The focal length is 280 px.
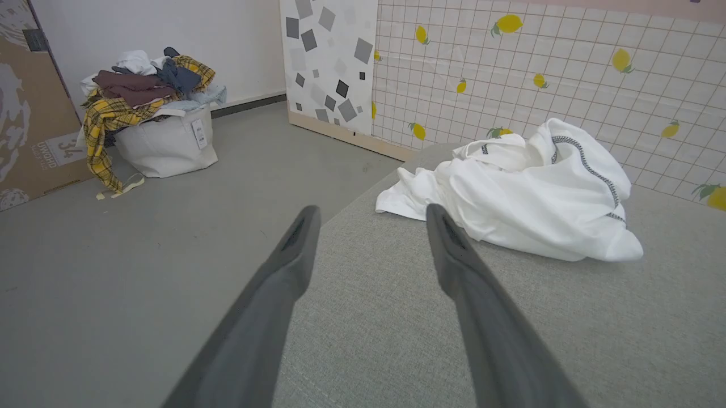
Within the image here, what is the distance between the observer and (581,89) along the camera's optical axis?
78.9 cm

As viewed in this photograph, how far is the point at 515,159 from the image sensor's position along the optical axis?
33.1 centimetres

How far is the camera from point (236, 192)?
1.056 m

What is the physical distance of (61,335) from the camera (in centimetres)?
59.1

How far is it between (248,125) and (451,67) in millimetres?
1169

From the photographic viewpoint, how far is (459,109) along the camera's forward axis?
39.94 inches

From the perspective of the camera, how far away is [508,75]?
87.8 cm

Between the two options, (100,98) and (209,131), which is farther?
(209,131)

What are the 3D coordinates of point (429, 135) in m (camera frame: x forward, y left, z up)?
(1.128, -0.272, 0.239)

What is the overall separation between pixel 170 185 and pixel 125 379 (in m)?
0.753

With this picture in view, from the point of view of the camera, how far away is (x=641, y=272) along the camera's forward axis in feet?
0.845

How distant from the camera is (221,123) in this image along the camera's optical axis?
1.630 metres

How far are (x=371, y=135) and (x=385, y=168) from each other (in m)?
0.193

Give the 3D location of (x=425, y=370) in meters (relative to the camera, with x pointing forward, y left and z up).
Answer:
(0.197, -0.045, -0.127)

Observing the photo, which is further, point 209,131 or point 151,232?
point 209,131

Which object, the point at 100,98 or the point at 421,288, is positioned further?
the point at 100,98

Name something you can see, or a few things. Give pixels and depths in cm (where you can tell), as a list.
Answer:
- cardboard box [29, 113]
- garment [528, 192]: 28.0 cm

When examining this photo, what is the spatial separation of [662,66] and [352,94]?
100.3cm
